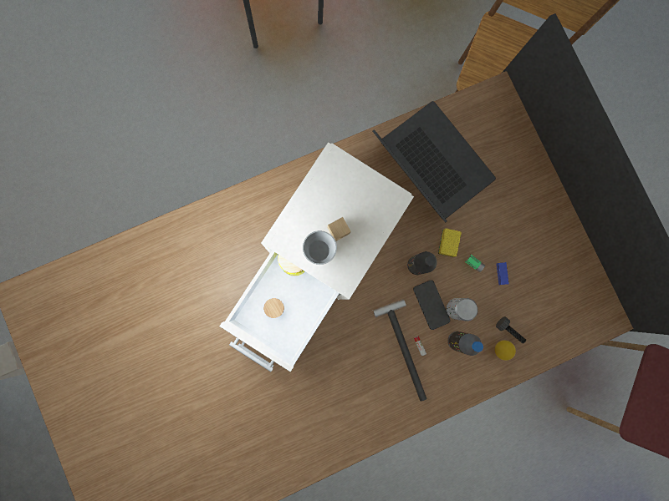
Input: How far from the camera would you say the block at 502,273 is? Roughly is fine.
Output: It's about 1.7 m away.
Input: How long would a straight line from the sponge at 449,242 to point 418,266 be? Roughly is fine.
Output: Somewhere around 0.2 m.
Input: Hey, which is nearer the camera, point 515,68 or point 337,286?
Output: Point 337,286, by the look of it.
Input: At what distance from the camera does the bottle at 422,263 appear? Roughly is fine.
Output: Maybe 1.5 m.
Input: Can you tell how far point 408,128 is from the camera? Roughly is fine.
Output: Looks like 1.7 m.
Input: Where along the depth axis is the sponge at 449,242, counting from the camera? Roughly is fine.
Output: Approximately 1.6 m.
